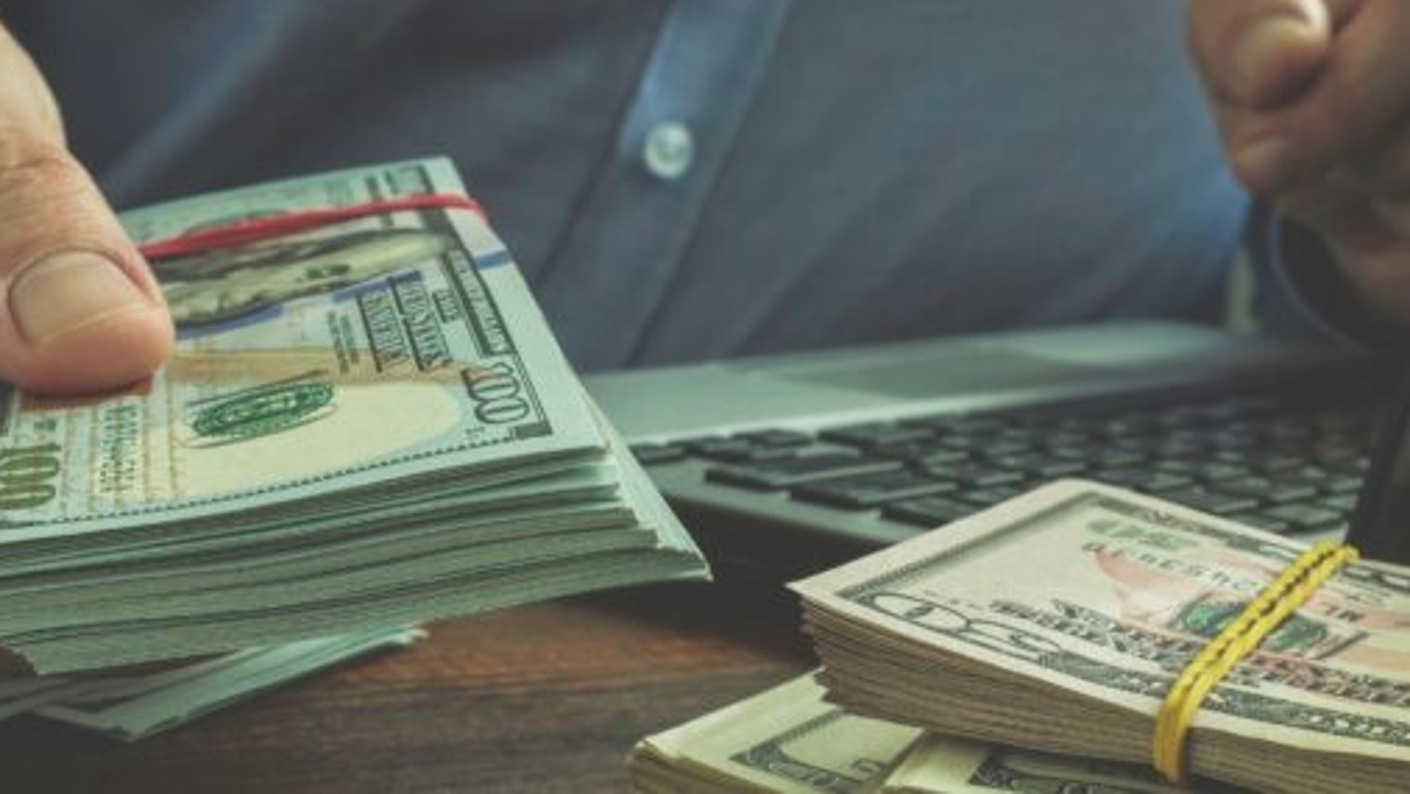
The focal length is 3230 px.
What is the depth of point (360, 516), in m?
0.548
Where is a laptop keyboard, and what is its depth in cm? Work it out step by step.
Location: (1079, 441)
Endpoints: (639, 458), (1364, 452)
Apparent span = √((1364 − 639)² + (458 − 452)²) = 725 px
True span ≈ 17.0 cm
Depth = focal length × true span ÷ apparent span = 3230 × 17.0 ÷ 725 = 75.7 cm
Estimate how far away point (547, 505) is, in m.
0.547
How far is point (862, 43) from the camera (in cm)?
100.3
